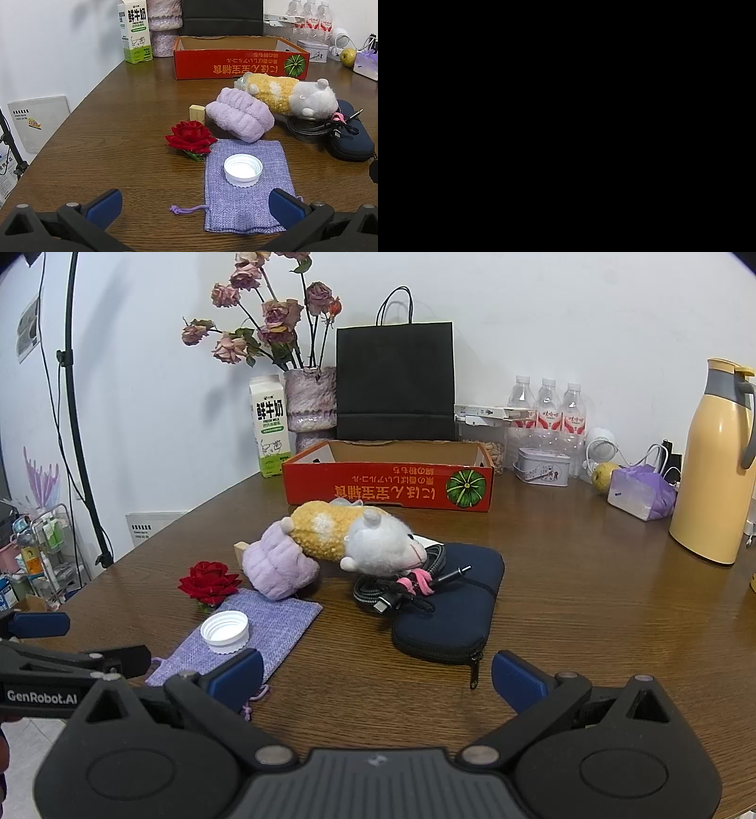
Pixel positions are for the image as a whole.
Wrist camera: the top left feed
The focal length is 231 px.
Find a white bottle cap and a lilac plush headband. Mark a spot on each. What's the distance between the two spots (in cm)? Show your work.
White bottle cap: at (243, 169), depth ≈ 23.9 cm
Lilac plush headband: at (240, 120), depth ≈ 27.9 cm
Gap across the image ≈ 5.5 cm
Depth gap = 27.9 − 23.9 = 4.0 cm
Straight-line distance = √(gap across the image² + depth gap²) = √(5.5² + 4.0²) = 6.8 cm
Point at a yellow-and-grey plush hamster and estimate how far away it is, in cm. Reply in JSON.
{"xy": [292, 96], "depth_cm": 28.9}
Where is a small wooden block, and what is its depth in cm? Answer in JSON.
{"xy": [197, 113], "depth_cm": 33.0}
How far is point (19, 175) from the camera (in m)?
0.69
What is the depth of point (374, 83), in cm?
54.3
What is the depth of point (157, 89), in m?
0.49
